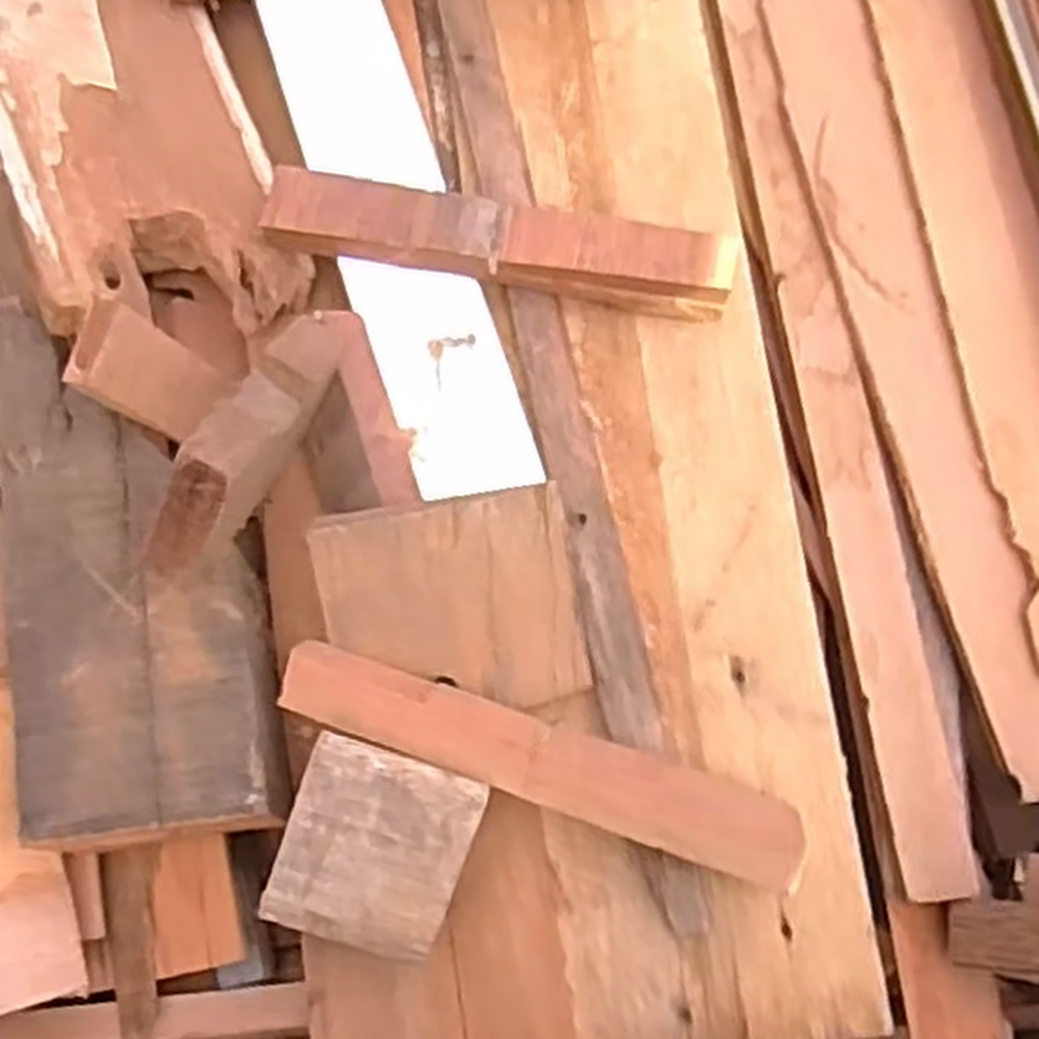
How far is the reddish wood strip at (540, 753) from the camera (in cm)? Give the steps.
Edge pixels: (286, 669), (803, 855)
Actual size ≈ 22.8 cm
Size in pixels = √((803 - 286)² + (855 - 669)²) = 549 px
Focal length ≈ 1120 px
Depth = focal length · actual size / size in pixels = 1120 · 22.8 / 549 = 46.5 cm
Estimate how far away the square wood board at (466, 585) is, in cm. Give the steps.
Edge pixels: (316, 594), (576, 594)
Actual size ≈ 11.4 cm
Size in pixels = 576 - 316 = 260 px
Depth = focal length · actual size / size in pixels = 1120 · 11.4 / 260 = 49.1 cm
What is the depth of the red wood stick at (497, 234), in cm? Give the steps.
Edge pixels: (264, 201), (734, 281)
Actual size ≈ 22.9 cm
Size in pixels = √((734 - 264)² + (281 - 201)²) = 477 px
Depth = focal length · actual size / size in pixels = 1120 · 22.9 / 477 = 53.8 cm
